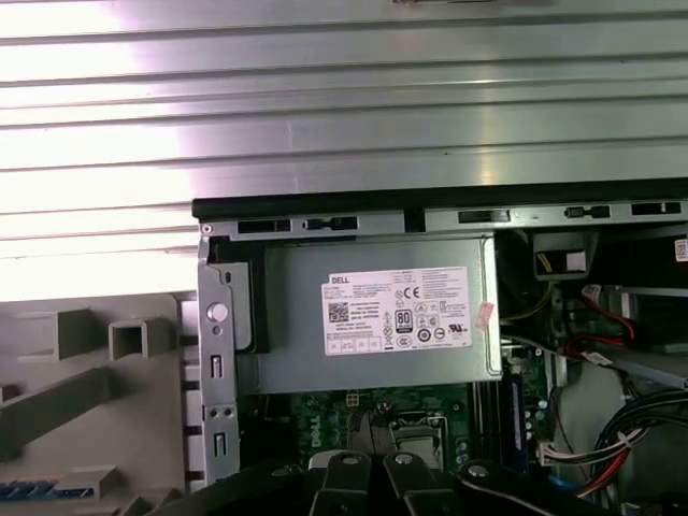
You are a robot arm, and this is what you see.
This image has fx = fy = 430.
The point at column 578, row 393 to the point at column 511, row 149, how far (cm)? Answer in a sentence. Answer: The Euclidean distance from the point at column 578, row 393 to the point at column 511, row 149 measures 23.0 centimetres.
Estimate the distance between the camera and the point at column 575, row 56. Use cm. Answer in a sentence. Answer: The camera sees the point at column 575, row 56 at a depth of 39.2 centimetres.
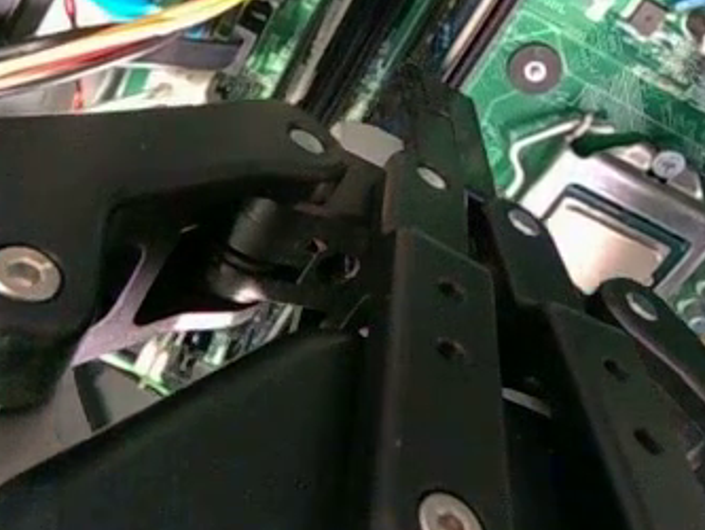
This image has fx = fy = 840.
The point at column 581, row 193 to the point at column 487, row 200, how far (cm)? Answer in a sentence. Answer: The Euclidean distance from the point at column 581, row 193 to the point at column 487, row 200 measures 6.6 centimetres.
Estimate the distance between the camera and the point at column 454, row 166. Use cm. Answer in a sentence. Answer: The camera sees the point at column 454, row 166 at a depth of 13.9 centimetres.
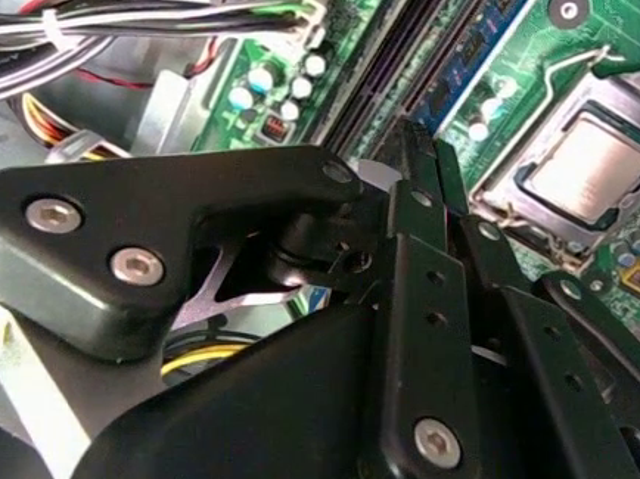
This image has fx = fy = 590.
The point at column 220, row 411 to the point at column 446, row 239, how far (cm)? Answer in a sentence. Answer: The Euclidean distance from the point at column 220, row 411 to the point at column 446, row 239 measures 6.6 centimetres.
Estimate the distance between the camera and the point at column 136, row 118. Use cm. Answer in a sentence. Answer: The camera sees the point at column 136, row 118 at a depth of 22.5 centimetres.
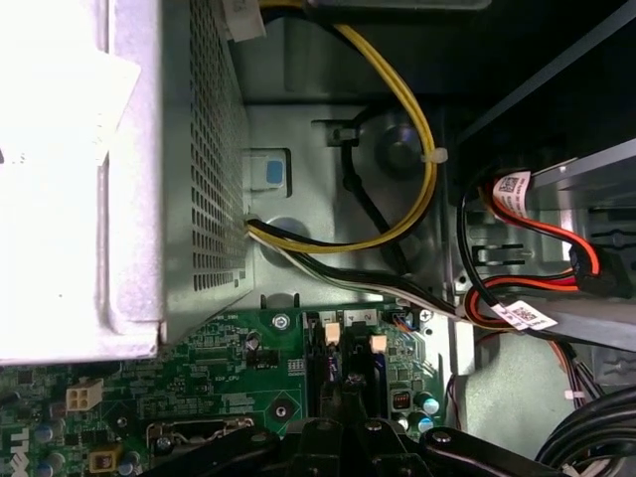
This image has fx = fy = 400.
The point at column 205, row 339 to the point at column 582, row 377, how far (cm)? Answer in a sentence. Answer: The Euclidean distance from the point at column 205, row 339 to the point at column 582, row 377 measures 17.1 centimetres.
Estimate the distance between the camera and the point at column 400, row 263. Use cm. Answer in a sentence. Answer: The camera sees the point at column 400, row 263 at a depth of 20.8 centimetres.
